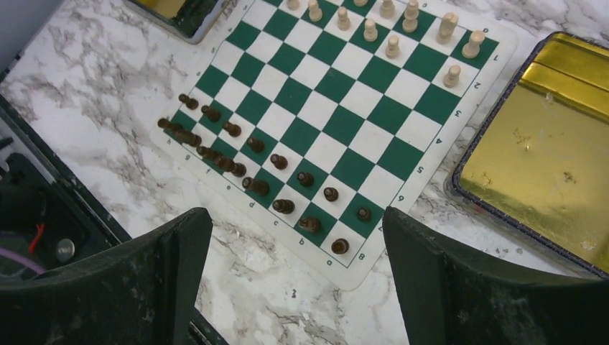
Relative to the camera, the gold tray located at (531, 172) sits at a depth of 12.0 inches.
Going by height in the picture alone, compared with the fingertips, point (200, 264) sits lower.
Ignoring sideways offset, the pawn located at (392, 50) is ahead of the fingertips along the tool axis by 9.9 inches.
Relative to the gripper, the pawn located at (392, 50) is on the right.
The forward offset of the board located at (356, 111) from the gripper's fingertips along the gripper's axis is 8.1 inches.
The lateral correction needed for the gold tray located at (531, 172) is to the right.
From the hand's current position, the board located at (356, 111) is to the right.
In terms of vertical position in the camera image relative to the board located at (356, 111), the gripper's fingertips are further down.
